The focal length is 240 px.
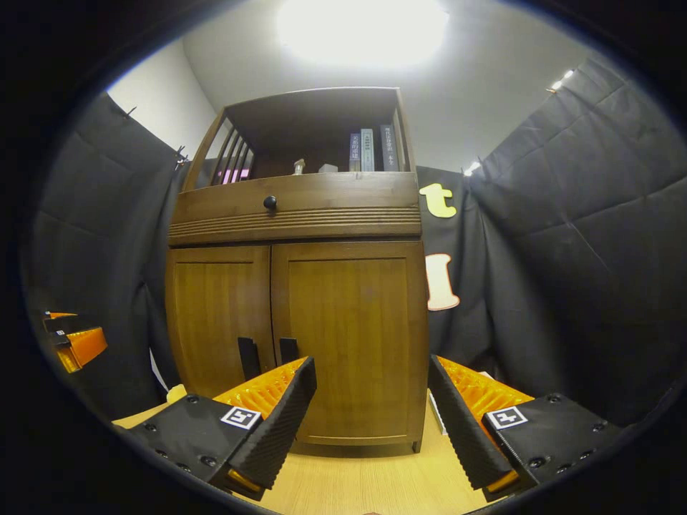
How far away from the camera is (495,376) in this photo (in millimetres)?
807

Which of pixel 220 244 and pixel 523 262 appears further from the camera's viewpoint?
pixel 523 262

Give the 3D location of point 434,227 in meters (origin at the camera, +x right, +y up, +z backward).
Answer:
(0.494, 0.192, -1.174)

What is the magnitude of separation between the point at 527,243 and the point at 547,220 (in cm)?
15.5

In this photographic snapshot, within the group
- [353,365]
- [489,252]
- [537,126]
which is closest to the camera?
[353,365]

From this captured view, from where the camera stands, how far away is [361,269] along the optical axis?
0.376 m

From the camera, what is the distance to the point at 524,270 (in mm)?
752

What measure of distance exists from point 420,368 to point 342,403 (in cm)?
16.3

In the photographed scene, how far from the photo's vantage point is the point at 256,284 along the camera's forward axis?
382 millimetres

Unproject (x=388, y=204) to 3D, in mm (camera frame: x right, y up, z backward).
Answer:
(79, 107, -395)

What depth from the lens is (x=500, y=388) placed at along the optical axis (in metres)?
0.075

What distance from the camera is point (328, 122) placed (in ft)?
2.194

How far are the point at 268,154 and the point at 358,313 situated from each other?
0.793 meters

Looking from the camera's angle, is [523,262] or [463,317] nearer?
[523,262]

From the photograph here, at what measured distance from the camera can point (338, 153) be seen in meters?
0.765

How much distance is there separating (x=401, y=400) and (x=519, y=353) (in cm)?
75.1

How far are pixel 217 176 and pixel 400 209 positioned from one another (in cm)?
55.2

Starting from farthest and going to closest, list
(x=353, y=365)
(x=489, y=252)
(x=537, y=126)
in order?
(x=489, y=252) → (x=537, y=126) → (x=353, y=365)

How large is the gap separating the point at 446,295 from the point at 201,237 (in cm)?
107.9

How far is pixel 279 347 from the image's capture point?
0.359m

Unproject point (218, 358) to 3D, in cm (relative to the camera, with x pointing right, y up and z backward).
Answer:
(-25.3, -21.9, -36.4)

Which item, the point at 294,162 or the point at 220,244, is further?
the point at 294,162

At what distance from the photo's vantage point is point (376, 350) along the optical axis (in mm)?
353
